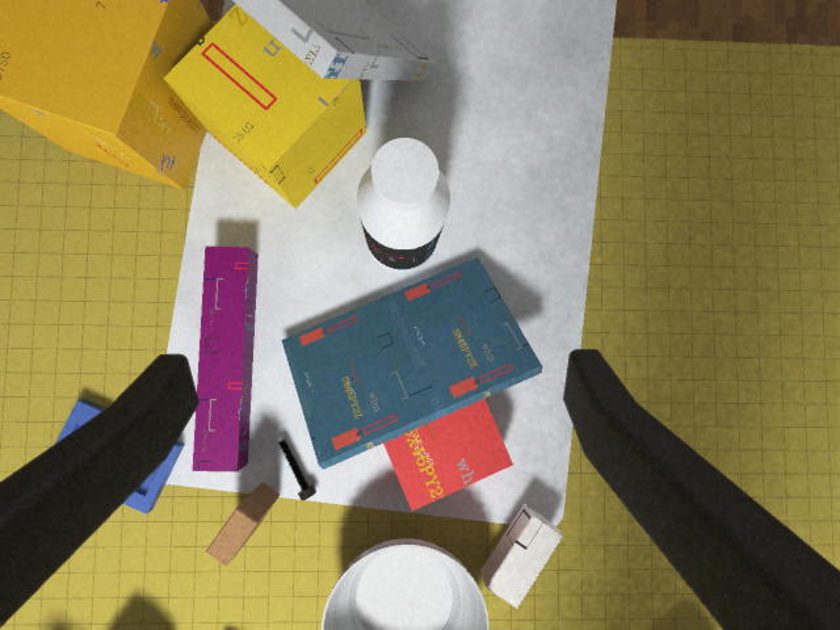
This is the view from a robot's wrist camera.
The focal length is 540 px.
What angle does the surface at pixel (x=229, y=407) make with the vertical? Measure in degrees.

about 90°

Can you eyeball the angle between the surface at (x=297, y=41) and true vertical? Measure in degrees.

about 55°

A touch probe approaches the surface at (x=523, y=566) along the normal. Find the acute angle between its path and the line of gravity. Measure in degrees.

about 0°

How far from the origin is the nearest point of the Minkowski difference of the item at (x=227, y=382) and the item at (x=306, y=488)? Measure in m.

about 0.021 m

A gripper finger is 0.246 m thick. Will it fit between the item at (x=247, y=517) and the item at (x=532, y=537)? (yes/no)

no

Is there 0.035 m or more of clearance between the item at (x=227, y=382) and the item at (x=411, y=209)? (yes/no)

yes

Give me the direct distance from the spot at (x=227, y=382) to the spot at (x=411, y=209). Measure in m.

about 0.177 m

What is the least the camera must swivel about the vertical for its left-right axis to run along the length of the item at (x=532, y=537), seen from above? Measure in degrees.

about 56°

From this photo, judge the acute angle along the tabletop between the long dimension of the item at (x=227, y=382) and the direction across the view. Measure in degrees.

about 88°

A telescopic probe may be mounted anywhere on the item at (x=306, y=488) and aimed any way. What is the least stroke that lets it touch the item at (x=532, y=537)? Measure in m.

about 0.123 m

